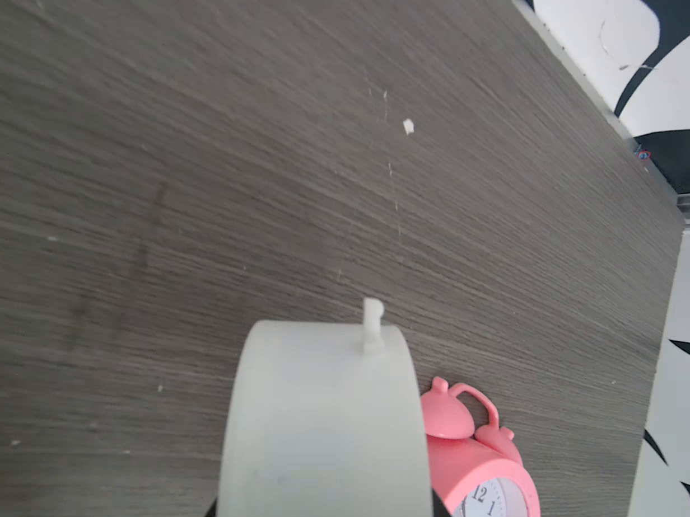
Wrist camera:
the spot at column 391, row 134 depth value: 201mm.
the spot at column 647, row 113 depth value: 344mm.
the spot at column 368, row 81 depth value: 194mm.
the spot at column 660, row 16 depth value: 276mm.
the spot at column 441, row 40 depth value: 223mm.
